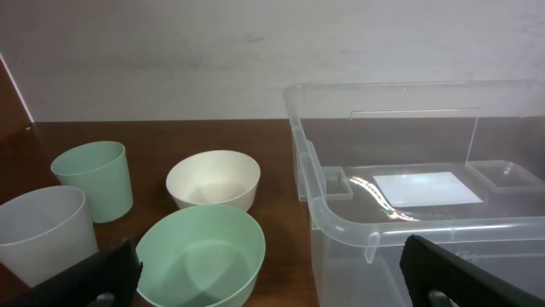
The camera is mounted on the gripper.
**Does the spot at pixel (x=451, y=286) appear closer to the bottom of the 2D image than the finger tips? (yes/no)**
Yes.

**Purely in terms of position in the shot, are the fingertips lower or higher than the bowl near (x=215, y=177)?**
Lower.

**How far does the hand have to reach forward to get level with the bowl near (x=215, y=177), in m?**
0.277 metres.

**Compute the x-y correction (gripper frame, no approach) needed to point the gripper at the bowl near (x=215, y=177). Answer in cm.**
Left: 8.6 centimetres, then down: 13.7 centimetres.

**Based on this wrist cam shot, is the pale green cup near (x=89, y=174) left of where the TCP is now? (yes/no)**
Yes.

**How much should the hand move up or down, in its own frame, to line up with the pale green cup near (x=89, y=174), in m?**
Down: 0.080 metres.

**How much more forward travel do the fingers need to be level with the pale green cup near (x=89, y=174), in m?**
0.189 metres.

